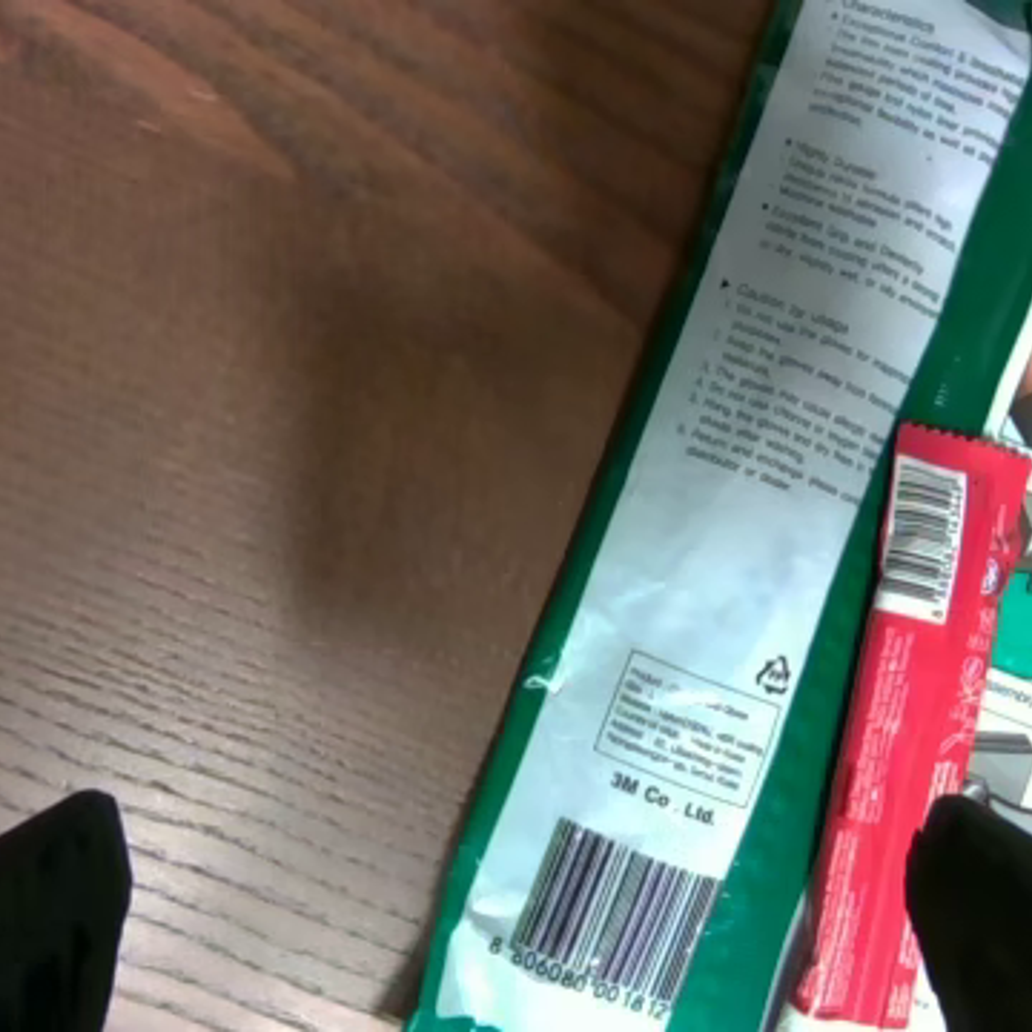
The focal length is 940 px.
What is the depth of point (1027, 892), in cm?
7.5
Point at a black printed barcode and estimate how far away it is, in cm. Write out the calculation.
Location: (614, 913)
Opposite edges: (536, 882), (693, 946)
Size in pixels = √((693 − 536)² + (946 − 882)²) = 170 px
True size ≈ 3.5 cm
Distance from the camera = focal length × true size ÷ size in pixels = 940 × 3.5 ÷ 170 = 19.4 cm
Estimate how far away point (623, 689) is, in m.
0.194
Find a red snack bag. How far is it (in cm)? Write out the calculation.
Location: (958, 477)
Opposite edges: (846, 726), (967, 751)
Size in pixels = √((967 − 846)² + (751 − 726)²) = 124 px
True size ≈ 2.7 cm
Distance from the camera = focal length × true size ÷ size in pixels = 940 × 2.7 ÷ 124 = 20.5 cm
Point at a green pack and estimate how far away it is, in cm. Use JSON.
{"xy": [1010, 204], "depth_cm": 20.0}
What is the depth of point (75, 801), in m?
0.089
